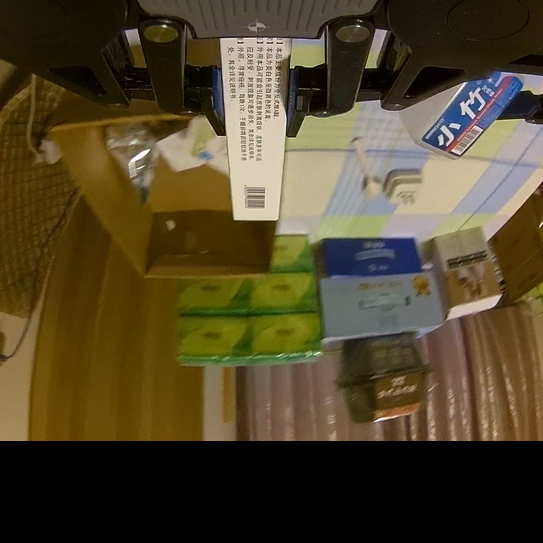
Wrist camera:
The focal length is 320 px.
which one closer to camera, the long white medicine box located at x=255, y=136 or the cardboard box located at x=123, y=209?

the long white medicine box

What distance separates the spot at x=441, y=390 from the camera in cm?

137.1 centimetres

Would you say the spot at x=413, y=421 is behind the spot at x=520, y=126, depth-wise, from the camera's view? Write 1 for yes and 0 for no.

1

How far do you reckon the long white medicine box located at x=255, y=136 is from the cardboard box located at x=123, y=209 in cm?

36.0 centimetres

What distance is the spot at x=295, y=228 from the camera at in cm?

65.0 centimetres

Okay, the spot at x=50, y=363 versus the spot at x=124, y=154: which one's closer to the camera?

the spot at x=124, y=154

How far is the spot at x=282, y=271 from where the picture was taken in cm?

62.7 centimetres

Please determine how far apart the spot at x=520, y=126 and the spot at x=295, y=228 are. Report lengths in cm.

47.2 centimetres

